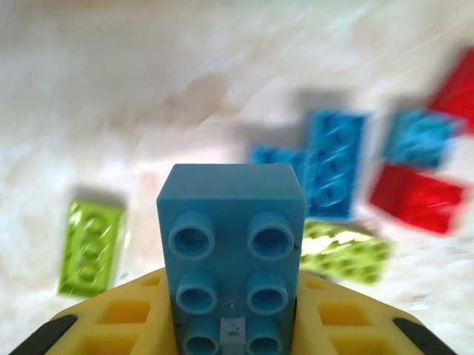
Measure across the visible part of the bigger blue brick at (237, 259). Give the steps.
Real size ≈ 3.1 cm
Opposite edges: (165, 259), (298, 259)
Size in the image = 298 - 165 = 133 px
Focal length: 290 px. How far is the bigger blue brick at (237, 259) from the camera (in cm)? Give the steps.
Distance = focal length · real size / size in the image = 290 · 3.1 / 133 = 6.8 cm
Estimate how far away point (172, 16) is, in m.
0.17
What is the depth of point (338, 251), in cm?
18.1
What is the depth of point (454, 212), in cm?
16.0
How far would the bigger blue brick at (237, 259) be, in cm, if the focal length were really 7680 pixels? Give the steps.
Distance = focal length · real size / size in the image = 7680 · 3.1 / 133 = 179.0 cm
